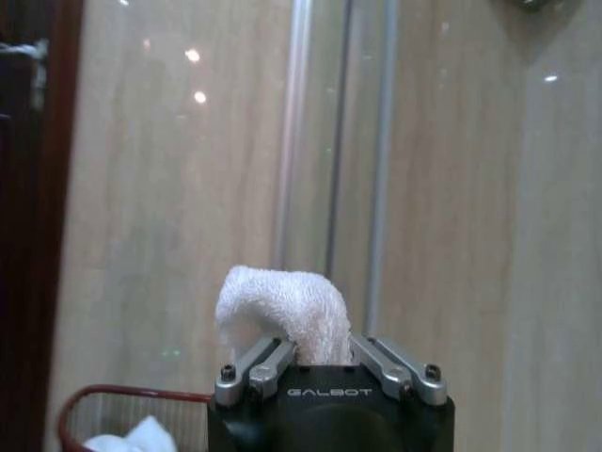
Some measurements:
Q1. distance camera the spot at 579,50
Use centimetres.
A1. roughly 86.1 cm

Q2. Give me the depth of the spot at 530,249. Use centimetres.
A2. roughly 91.5 cm

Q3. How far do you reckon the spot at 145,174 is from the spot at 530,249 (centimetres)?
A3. roughly 110.4 cm

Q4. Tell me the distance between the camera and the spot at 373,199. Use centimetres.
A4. roughly 89.4 cm

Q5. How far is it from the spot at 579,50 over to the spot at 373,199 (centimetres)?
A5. roughly 66.2 cm

